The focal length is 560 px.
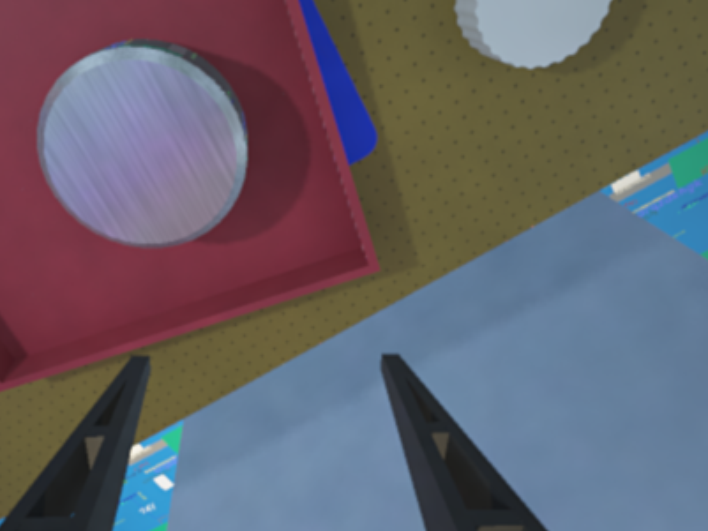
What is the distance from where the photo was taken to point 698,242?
1.326 metres

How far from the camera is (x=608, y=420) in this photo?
23.91 inches

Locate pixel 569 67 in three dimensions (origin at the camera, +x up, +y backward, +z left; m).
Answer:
(0.091, -0.270, -0.097)

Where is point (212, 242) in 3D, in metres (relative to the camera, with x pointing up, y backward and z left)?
(0.012, -0.274, 0.072)

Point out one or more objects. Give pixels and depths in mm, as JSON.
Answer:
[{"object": "can", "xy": [143, 143], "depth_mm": 211}]

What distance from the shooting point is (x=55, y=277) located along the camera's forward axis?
269 mm

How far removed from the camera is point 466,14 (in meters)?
0.237

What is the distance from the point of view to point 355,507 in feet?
2.193

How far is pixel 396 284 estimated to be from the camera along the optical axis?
0.311 m

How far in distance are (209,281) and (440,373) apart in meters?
0.534

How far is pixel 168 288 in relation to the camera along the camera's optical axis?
0.282 meters

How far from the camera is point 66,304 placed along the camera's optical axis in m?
0.277
